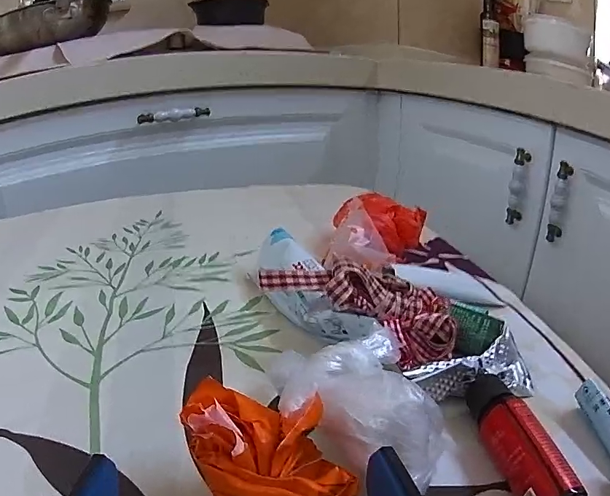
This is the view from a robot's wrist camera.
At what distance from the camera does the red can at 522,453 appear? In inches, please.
5.4 in.

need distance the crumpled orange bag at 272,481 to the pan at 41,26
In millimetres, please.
904 mm.

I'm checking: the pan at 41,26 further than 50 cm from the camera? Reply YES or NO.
YES.

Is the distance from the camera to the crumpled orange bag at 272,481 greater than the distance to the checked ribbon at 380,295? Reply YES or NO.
NO.

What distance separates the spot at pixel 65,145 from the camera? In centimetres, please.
62.2 cm.

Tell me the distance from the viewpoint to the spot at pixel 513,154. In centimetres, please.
63.7 cm.

